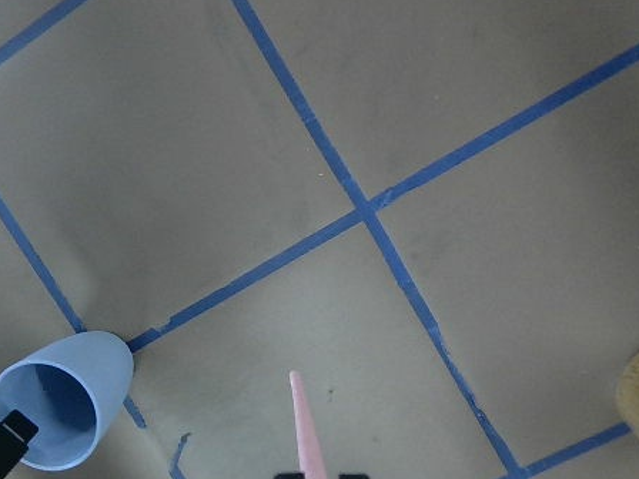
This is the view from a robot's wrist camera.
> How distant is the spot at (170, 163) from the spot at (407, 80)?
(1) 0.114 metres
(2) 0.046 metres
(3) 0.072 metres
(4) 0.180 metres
4
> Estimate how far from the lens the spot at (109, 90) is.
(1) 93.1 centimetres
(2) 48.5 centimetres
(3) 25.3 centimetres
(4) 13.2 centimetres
2
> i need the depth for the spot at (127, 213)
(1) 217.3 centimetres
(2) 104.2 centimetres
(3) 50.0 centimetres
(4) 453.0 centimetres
3
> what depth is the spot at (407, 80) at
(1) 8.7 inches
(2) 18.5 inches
2
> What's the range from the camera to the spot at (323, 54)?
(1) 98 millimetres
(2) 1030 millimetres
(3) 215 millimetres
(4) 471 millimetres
4
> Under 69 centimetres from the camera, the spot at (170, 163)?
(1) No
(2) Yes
2
